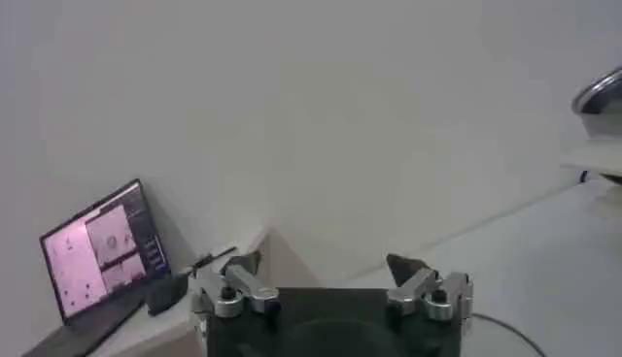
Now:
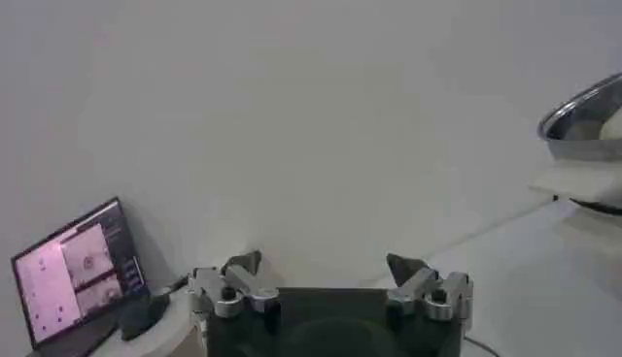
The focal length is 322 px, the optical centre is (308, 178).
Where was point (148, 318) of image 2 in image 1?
[172, 295]
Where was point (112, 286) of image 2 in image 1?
[135, 265]
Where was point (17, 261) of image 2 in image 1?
[45, 240]
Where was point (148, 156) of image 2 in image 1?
[167, 138]
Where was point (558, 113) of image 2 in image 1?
[594, 88]
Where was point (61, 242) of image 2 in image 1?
[86, 222]
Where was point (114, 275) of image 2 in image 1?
[137, 254]
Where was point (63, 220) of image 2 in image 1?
[86, 203]
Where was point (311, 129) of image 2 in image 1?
[329, 110]
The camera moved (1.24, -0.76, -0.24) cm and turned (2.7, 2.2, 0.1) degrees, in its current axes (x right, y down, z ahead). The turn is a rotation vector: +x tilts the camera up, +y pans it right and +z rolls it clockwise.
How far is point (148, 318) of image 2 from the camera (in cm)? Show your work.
In image 1: (172, 295)
Lens distortion: small
With the camera's turn undone = (172, 295) rotated by (-2.7, -2.2, -0.1) degrees = (155, 315)
Parallax in x = 155 - 148 = 7 px, too small to triangulate
Estimated depth ≈ 50.2 cm
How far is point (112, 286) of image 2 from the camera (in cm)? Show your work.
In image 1: (135, 265)
Lens distortion: small
With the camera's turn undone = (135, 265) rotated by (-2.7, -2.2, -0.1) degrees = (116, 284)
Parallax in x = 116 - 112 = 4 px, too small to triangulate
Estimated depth ≈ 72.9 cm
